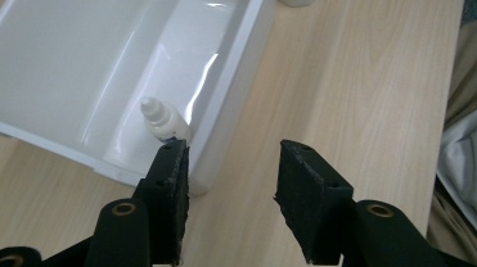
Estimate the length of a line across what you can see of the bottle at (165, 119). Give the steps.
Actual size ≈ 3.0 cm
Edge pixels: (152, 134), (176, 109)
Size in the image = √((176 − 152)² + (134 − 109)²) = 35 px
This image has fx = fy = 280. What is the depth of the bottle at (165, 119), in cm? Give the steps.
Distance from the camera = focal length × actual size / size in the image = 280 × 3.0 / 35 = 24.0 cm
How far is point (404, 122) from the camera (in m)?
0.258
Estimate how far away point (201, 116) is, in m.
0.289
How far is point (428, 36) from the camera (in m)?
0.277
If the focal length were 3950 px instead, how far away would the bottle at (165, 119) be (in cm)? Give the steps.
Distance from the camera = focal length × actual size / size in the image = 3950 × 3.0 / 35 = 338.6 cm
